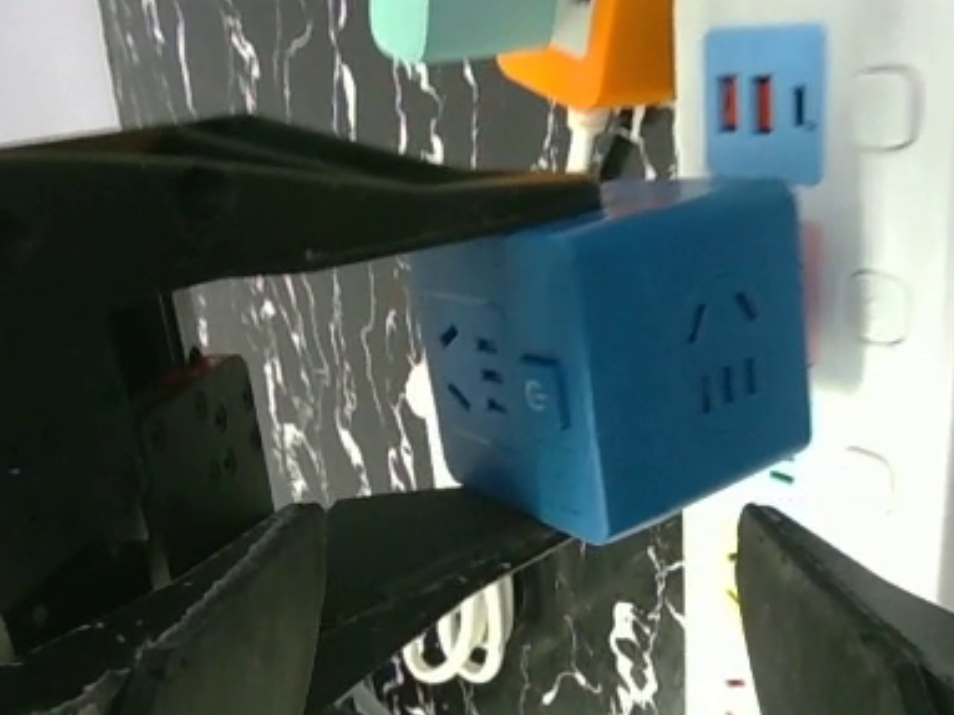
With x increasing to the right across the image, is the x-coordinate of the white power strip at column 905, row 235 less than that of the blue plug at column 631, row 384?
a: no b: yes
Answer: a
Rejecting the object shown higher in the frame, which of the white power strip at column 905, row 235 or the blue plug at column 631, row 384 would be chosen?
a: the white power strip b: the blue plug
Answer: b
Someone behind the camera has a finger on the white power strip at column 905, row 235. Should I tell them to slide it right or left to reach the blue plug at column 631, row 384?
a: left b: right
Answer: a
